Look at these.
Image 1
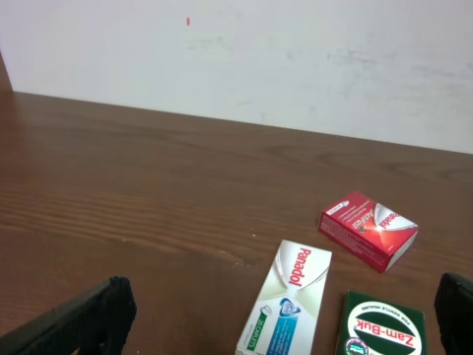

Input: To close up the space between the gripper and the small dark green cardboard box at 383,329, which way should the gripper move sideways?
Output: right
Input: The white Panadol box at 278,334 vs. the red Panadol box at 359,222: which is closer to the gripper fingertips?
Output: white Panadol box
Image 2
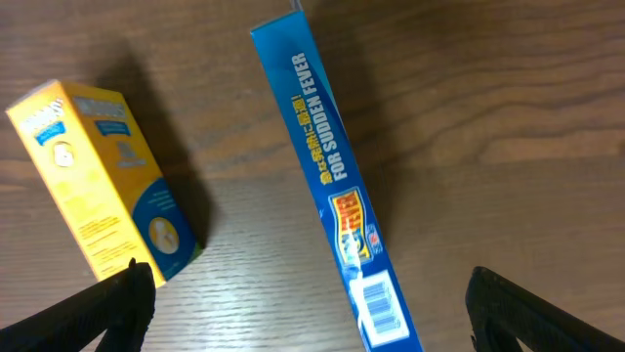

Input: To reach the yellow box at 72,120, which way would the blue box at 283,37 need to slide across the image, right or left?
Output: left
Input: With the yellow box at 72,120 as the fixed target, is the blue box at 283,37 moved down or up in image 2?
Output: down
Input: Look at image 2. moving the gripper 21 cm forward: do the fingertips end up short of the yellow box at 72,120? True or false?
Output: false
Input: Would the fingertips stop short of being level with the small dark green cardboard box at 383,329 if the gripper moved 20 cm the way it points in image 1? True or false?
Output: false
